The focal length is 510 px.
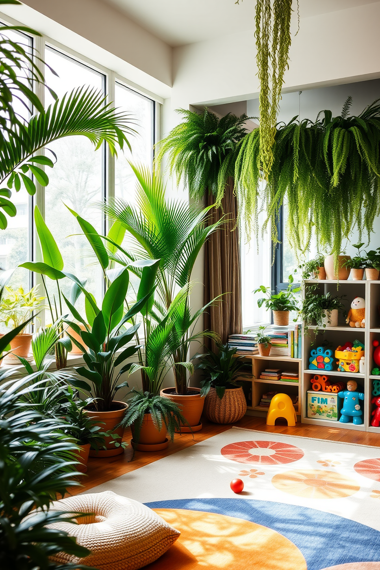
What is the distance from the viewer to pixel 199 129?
3.81 m

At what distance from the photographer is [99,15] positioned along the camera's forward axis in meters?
3.36

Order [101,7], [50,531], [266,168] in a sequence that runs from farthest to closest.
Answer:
[101,7], [266,168], [50,531]

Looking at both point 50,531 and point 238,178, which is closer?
point 50,531

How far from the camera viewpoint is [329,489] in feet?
8.53

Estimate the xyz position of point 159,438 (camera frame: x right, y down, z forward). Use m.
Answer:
(-0.19, 0.97, 3.25)

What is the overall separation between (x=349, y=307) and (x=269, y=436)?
129cm

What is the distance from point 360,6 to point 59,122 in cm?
244

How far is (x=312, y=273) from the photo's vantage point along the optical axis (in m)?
3.95

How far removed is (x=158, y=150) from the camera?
3.94 m

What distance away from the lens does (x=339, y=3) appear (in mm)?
3333

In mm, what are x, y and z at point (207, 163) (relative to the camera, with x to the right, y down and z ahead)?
(129, -886, 3743)

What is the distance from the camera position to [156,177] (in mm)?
3577

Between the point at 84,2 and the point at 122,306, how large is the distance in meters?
1.93

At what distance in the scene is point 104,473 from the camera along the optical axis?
9.29 ft

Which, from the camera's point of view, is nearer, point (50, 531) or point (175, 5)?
point (50, 531)

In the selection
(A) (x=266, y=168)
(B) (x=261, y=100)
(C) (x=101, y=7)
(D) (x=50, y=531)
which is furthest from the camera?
(C) (x=101, y=7)

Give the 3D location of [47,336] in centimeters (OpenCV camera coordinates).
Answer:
(-76, 28, 274)

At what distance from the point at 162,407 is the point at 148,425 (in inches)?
6.6

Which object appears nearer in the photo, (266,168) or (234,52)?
(266,168)

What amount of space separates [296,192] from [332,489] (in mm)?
1746

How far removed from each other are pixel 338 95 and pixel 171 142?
1906 millimetres

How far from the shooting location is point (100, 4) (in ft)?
11.0
